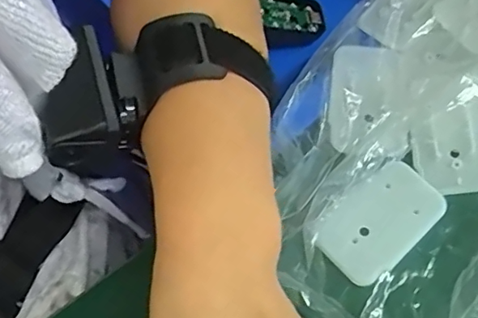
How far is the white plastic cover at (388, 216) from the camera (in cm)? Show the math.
Opposite edges: (421, 176), (335, 266)
True size ≈ 6.4 cm
Size in pixels = √((421 − 335)² + (266 − 176)²) = 124 px
Focal length ≈ 540 px
Depth = focal length × true size / size in pixels = 540 × 6.4 / 124 = 27.9 cm
